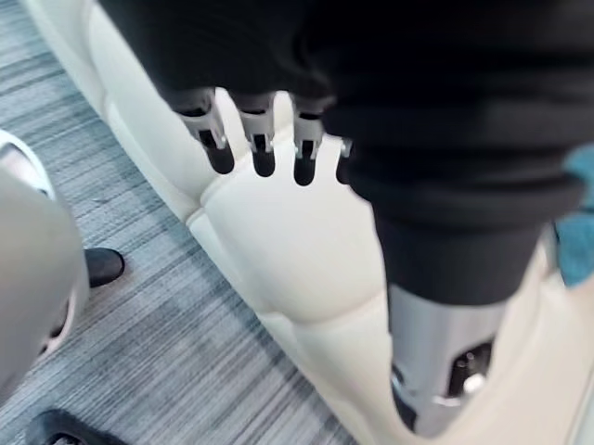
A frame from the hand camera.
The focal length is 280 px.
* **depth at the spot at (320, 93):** 0.068 m
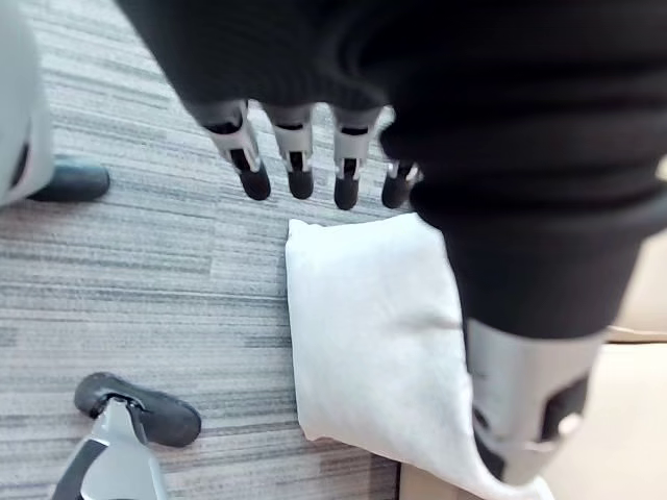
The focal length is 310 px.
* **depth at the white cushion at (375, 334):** 0.376 m
